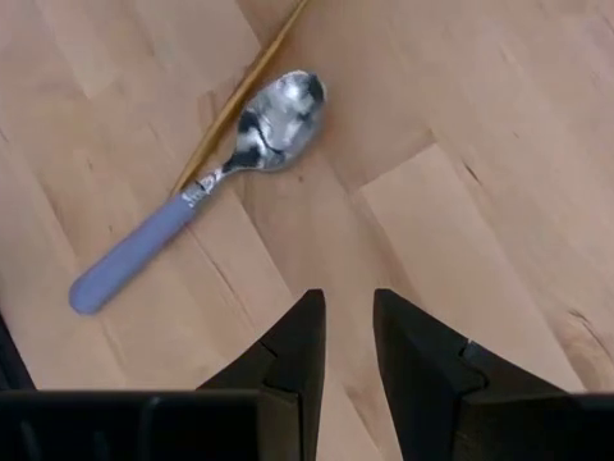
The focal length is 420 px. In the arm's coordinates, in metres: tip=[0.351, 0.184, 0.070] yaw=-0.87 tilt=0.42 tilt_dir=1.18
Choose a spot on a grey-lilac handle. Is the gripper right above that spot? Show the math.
Grey-lilac handle: pixel (120, 264)
Spot straight below the gripper: (375, 277)
Offset right in the picture ≈ -0.122 m
Offset up in the picture ≈ 0.005 m
Picture right, in the arm's axes = (cos(yaw), sin(yaw)) = (cos(-0.87), sin(-0.87)) = (0.645, -0.764)
Picture up, in the arm's axes = (-sin(yaw), cos(yaw)) = (0.764, 0.645)
Move = offset right × picture right + offset up × picture up = -0.122 × (0.645, -0.764) + 0.005 × (0.764, 0.645) = (-0.075, 0.096) m
New position = tip + move = (0.351, 0.184) + (-0.075, 0.096) = (0.276, 0.280) m
Distance to move = √((-0.075)² + 0.096²) = 0.122 m
Lined up (within 0.02 m)? 0.122 ≥ 0.02, so no
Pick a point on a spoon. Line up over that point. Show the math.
Spoon: pixel (280, 119)
Spot straight below the gripper: (375, 277)
Offset right in the picture ≈ -0.040 m
Offset up in the picture ≈ 0.069 m
Picture right, in the arm's axes = (cos(yaw), sin(yaw)) = (cos(-0.87), sin(-0.87)) = (0.645, -0.764)
Picture up, in the arm's axes = (-sin(yaw), cos(yaw)) = (0.764, 0.645)
Move = offset right × picture right + offset up × picture up = -0.040 × (0.645, -0.764) + 0.069 × (0.764, 0.645) = (0.027, 0.075) m
New position = tip + move = (0.351, 0.184) + (0.027, 0.075) = (0.378, 0.259) m
Distance to move = √(0.027² + 0.075²) = 0.080 m
Lined up to begin with (within 0.02 m)? 0.080 ≥ 0.02, so no
